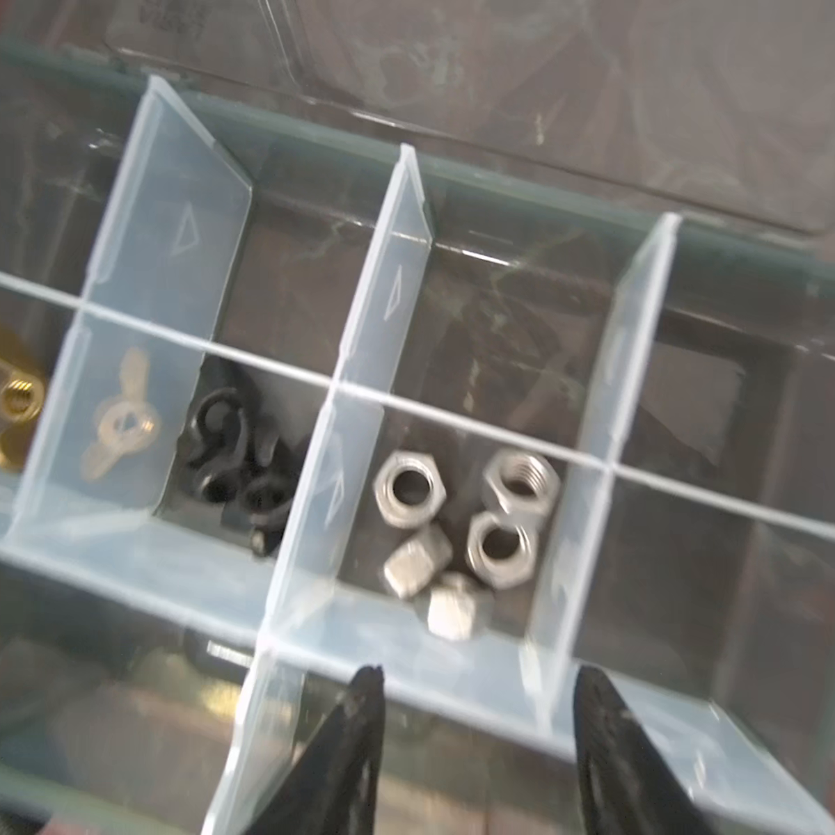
What's the spacing between the jaw tips and the brass wing nut near (13, 404)?
Options: 29.6 cm | 19.6 cm
19.6 cm
